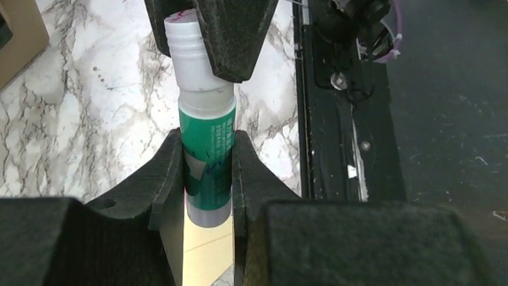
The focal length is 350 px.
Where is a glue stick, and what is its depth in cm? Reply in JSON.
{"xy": [207, 101], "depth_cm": 10.7}
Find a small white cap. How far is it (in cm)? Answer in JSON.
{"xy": [191, 64], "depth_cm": 10.0}
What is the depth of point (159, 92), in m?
0.455
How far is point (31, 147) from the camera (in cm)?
39.8
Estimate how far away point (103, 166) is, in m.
0.402
